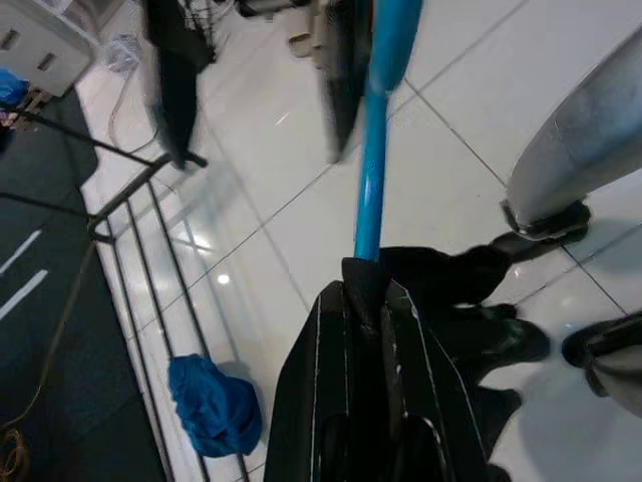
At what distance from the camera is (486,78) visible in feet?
3.085

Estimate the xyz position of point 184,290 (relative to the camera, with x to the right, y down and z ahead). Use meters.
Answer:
(-0.411, 0.152, 1.185)

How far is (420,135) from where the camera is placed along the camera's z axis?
990mm

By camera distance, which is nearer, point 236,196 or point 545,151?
point 545,151

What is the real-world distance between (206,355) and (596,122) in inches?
40.95

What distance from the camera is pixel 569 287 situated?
768mm

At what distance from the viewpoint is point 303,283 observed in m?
1.034

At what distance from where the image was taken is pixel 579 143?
0.338m

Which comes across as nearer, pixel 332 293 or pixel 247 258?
pixel 332 293

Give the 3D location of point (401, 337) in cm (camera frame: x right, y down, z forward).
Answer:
(1.5, 1.9, 7.7)

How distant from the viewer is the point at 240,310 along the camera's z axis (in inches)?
43.24

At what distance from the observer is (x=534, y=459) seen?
737 millimetres

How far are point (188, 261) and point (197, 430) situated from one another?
0.486 metres

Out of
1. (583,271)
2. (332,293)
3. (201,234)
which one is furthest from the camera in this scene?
(201,234)

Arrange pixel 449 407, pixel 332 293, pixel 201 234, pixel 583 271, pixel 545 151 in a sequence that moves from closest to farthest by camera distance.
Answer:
pixel 449 407
pixel 332 293
pixel 545 151
pixel 583 271
pixel 201 234

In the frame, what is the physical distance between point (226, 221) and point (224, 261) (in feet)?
0.396

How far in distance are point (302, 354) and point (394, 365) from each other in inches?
0.70

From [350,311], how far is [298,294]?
95.5cm

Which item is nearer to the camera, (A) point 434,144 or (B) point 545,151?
(B) point 545,151

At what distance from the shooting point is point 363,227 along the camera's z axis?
109 millimetres

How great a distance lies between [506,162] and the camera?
2.897 feet

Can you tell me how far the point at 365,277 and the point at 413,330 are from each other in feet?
0.063

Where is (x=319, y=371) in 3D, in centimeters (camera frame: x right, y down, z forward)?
(-0.1, 2.4, 7.2)
